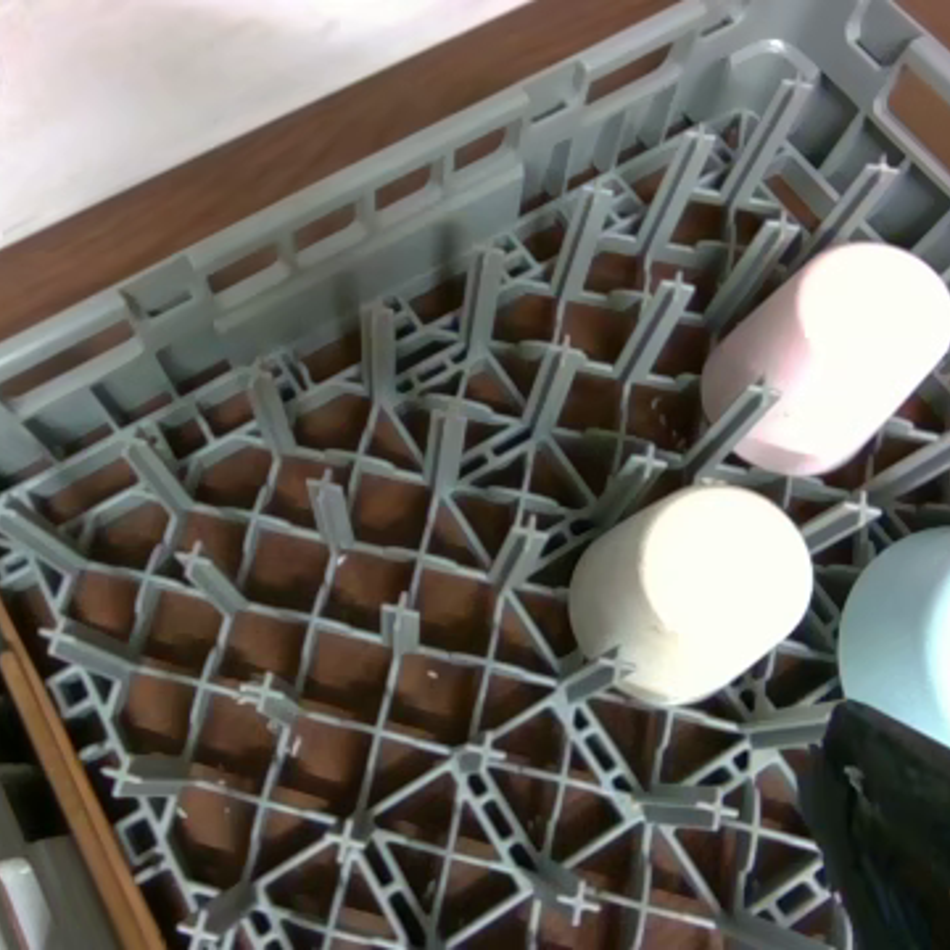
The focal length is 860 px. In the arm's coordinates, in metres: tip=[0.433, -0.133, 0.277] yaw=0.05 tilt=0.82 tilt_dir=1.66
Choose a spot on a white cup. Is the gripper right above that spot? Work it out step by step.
White cup: at (690, 581)
Spot straight below the gripper: (404, 815)
Error right in the image ≈ 0.095 m
Error up in the image ≈ 0.070 m
Image right, in the arm's axes = (cos(yaw), sin(yaw)) = (cos(0.05), sin(0.05)) = (0.999, 0.050)
Image up, in the arm's axes = (-sin(yaw), cos(yaw)) = (-0.050, 0.999)
Move = error right * image right + error up * image up = 0.095 * (0.999, 0.050) + 0.070 * (-0.050, 0.999) = (0.091, 0.075) m
New position = tip + move = (0.433, -0.133) + (0.091, 0.075) = (0.524, -0.058) m
Distance to move = sqrt(0.091^2 + 0.075^2) = 0.118 m
Lined up (within 0.02 m)? 0.118 >= 0.02, so no
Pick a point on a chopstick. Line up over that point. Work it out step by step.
Chopstick: at (75, 792)
Spot straight below the gripper: (404, 815)
Error right in the image ≈ -0.131 m
Error up in the image ≈ 0.008 m
Image right, in the arm's axes = (cos(yaw), sin(yaw)) = (cos(0.05), sin(0.05)) = (0.999, 0.050)
Image up, in the arm's axes = (-sin(yaw), cos(yaw)) = (-0.050, 0.999)
Move = error right * image right + error up * image up = -0.131 * (0.999, 0.050) + 0.008 * (-0.050, 0.999) = (-0.131, 0.001) m
New position = tip + move = (0.433, -0.133) + (-0.131, 0.001) = (0.302, -0.132) m
Distance to move = sqrt((-0.131)^2 + 0.001^2) = 0.131 m
Lined up already (within 0.02 m)? 0.131 >= 0.02, so no
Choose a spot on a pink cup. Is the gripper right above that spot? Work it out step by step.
Pink cup: at (843, 341)
Spot straight below the gripper: (404, 815)
Error right in the image ≈ 0.162 m
Error up in the image ≈ 0.159 m
Image right, in the arm's axes = (cos(yaw), sin(yaw)) = (cos(0.05), sin(0.05)) = (0.999, 0.050)
Image up, in the arm's axes = (-sin(yaw), cos(yaw)) = (-0.050, 0.999)
Move = error right * image right + error up * image up = 0.162 * (0.999, 0.050) + 0.159 * (-0.050, 0.999) = (0.154, 0.167) m
New position = tip + move = (0.433, -0.133) + (0.154, 0.167) = (0.587, 0.034) m
Distance to move = sqrt(0.154^2 + 0.167^2) = 0.227 m
Lined up (within 0.02 m)? 0.227 >= 0.02, so no
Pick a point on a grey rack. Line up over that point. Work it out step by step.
Grey rack: at (273, 473)
Spot straight below the gripper: (404, 815)
Error right in the image ≈ -0.059 m
Error up in the image ≈ 0.146 m
Image right, in the arm's axes = (cos(yaw), sin(yaw)) = (cos(0.05), sin(0.05)) = (0.999, 0.050)
Image up, in the arm's axes = (-sin(yaw), cos(yaw)) = (-0.050, 0.999)
Move = error right * image right + error up * image up = -0.059 * (0.999, 0.050) + 0.146 * (-0.050, 0.999) = (-0.066, 0.143) m
New position = tip + move = (0.433, -0.133) + (-0.066, 0.143) = (0.367, 0.010) m
Distance to move = sqrt((-0.066)^2 + 0.143^2) = 0.157 m
Lined up already (within 0.02 m)? 0.157 >= 0.02, so no
